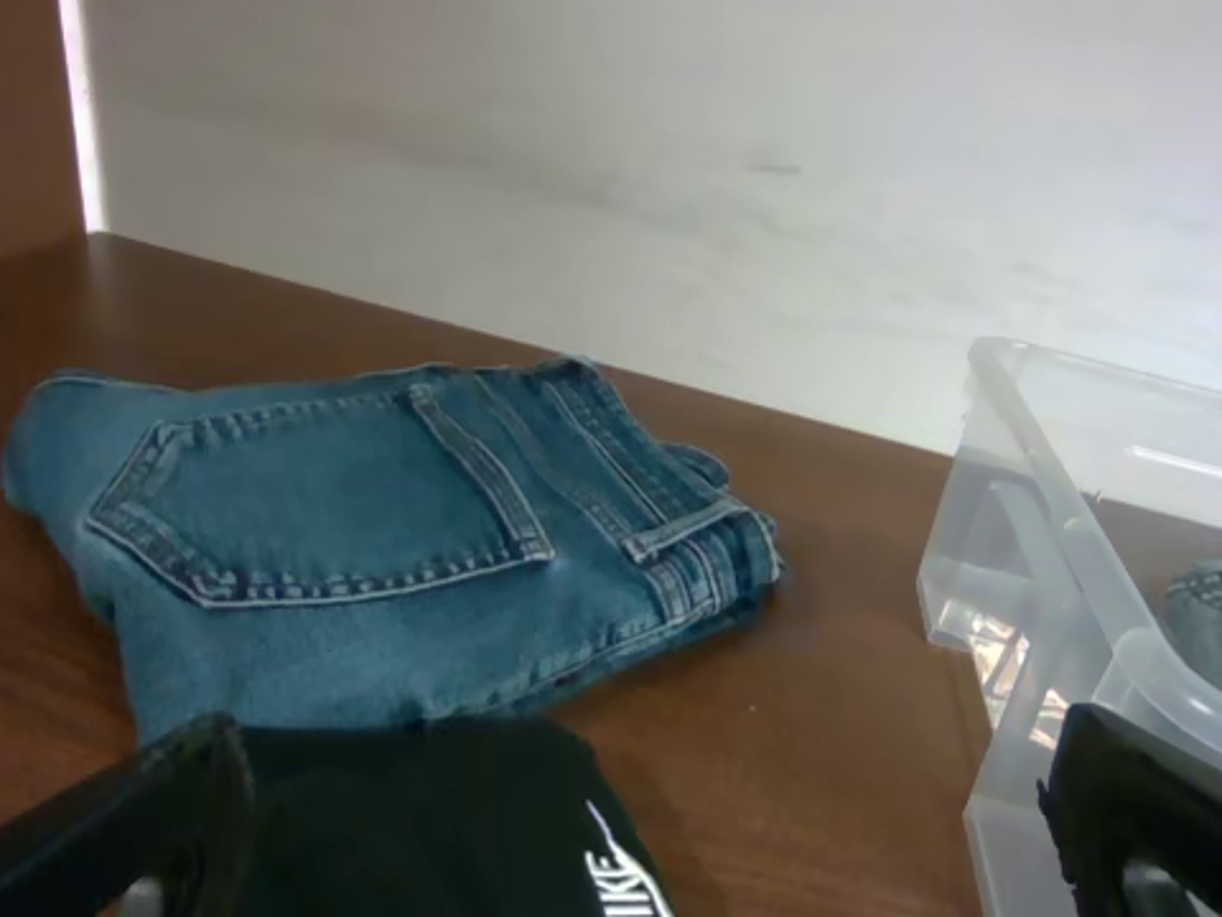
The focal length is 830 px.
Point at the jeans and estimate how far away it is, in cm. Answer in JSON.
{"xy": [383, 548], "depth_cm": 31.0}
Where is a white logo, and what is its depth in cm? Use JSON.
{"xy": [619, 874], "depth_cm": 23.0}
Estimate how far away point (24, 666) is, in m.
0.29
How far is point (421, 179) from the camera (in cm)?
61.1
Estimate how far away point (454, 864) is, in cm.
21.4
